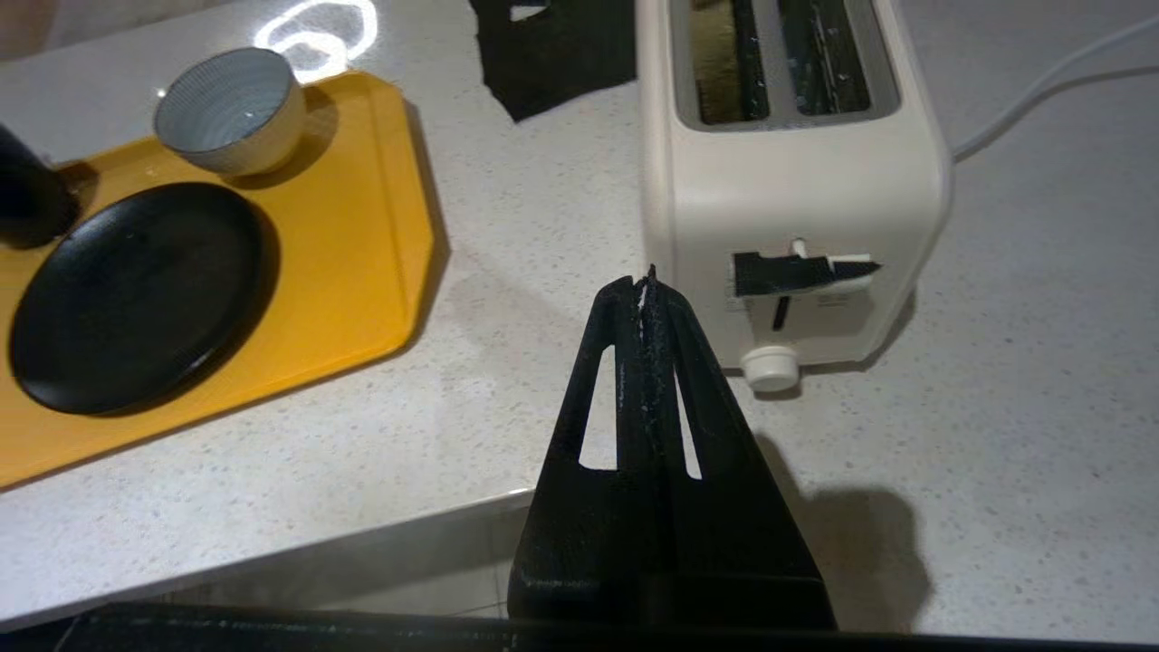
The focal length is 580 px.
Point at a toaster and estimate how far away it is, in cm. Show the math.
Position in the image: (794, 188)
Endpoints: (643, 198), (950, 186)
Size in the image = √((950 − 643)² + (198 − 186)²) = 307 px
True size ≈ 12.3 cm
Depth = focal length × true size / size in the image = 580 × 12.3 / 307 = 23.2 cm
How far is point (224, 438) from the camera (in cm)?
40.1
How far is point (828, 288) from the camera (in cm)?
23.8
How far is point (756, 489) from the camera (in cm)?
8.0
